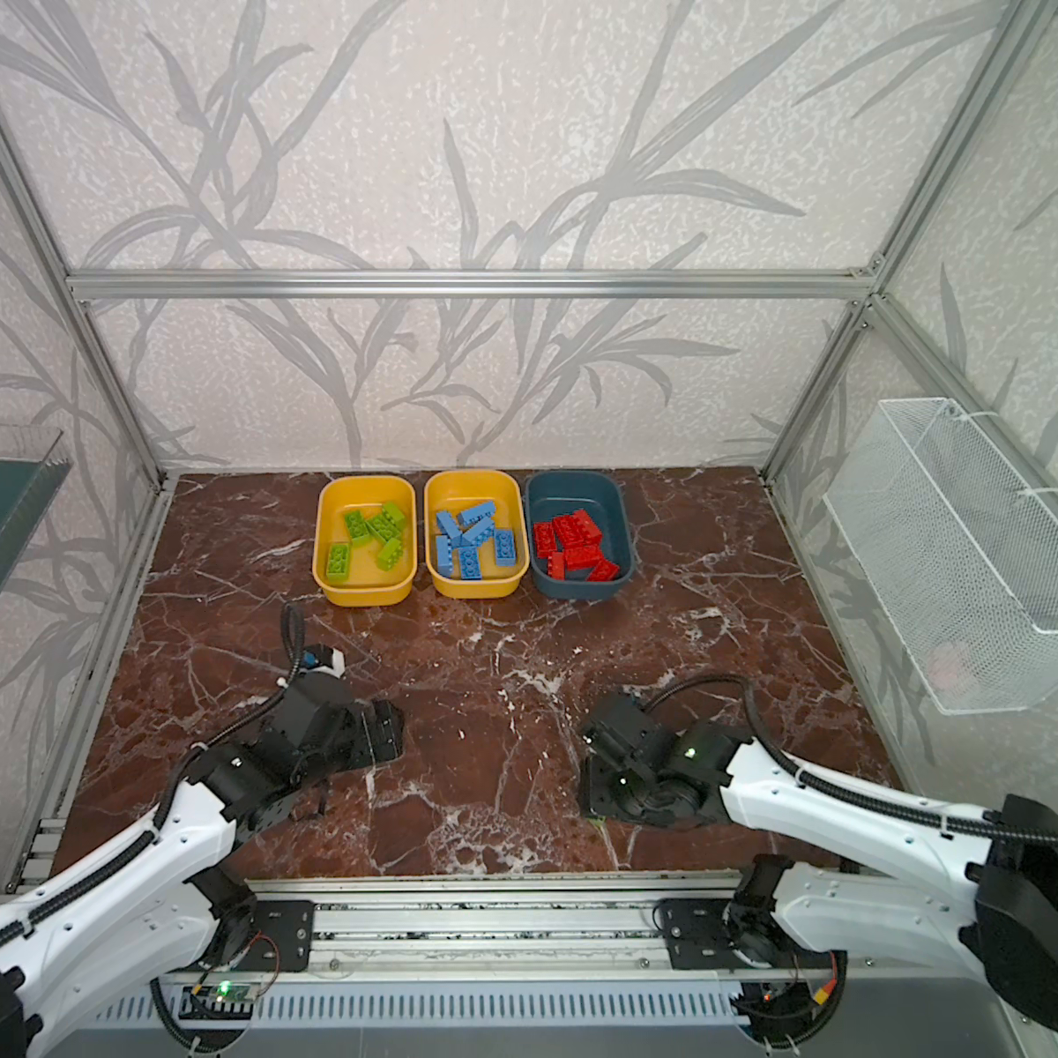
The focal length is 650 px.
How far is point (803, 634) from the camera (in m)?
1.014
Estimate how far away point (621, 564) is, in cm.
106.0
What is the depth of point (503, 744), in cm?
90.1
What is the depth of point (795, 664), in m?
0.982
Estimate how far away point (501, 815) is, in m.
0.838
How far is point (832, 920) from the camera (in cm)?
57.8
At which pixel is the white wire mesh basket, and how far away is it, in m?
(979, 591), 0.658 m
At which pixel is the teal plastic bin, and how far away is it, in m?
(610, 512), 1.137 m
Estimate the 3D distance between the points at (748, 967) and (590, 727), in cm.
34.8
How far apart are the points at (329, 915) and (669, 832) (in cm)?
43.7
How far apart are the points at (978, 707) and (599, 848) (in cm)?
45.6
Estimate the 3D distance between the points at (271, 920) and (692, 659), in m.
0.680
